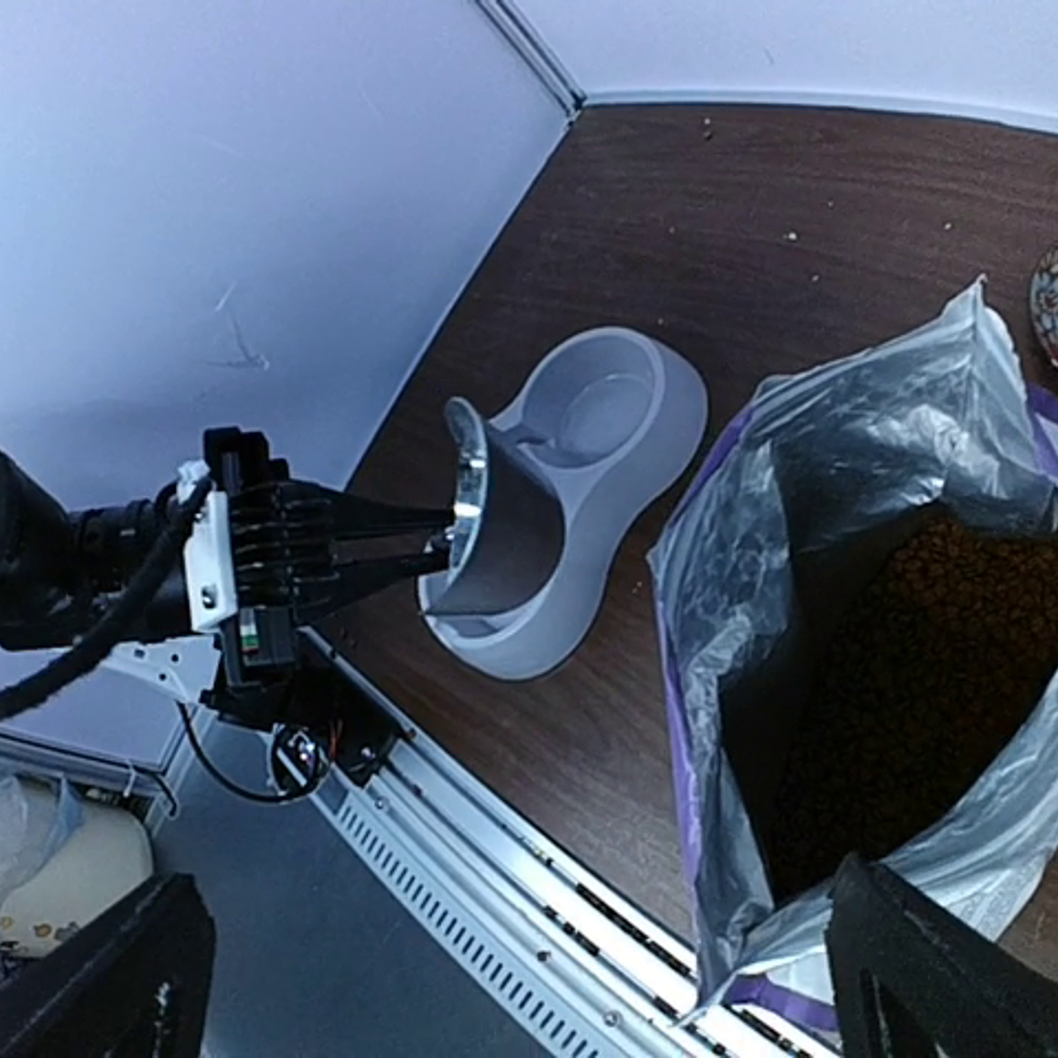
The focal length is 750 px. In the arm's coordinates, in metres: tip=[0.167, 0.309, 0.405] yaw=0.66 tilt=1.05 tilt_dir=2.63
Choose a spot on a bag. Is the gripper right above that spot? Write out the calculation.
Bag: pixel (845, 446)
Going straight down, the gripper lands at: (890, 874)
Gap right in the image ≈ 0.044 m (as if seen from straight overhead; perspective puts the point's pixel left of the landing spot)
Gap up in the image ≈ 0.143 m
Image right, in the arm's axes = (cos(yaw), sin(yaw)) = (cos(0.66), sin(0.66)) = (0.790, 0.613)
Image up, in the arm's axes = (-sin(yaw), cos(yaw)) = (-0.613, 0.790)
Move = gap right × image right + gap up × image up = 0.044 × (0.790, 0.613) + 0.143 × (-0.613, 0.790) = (-0.053, 0.140) m
Goal = tip + move = (0.167, 0.309) + (-0.053, 0.140) = (0.114, 0.449) m
Length of the move = √((-0.053)² + 0.140²) = 0.150 m
Lined up (within 0.02 m)? 0.150 ≥ 0.02, so no
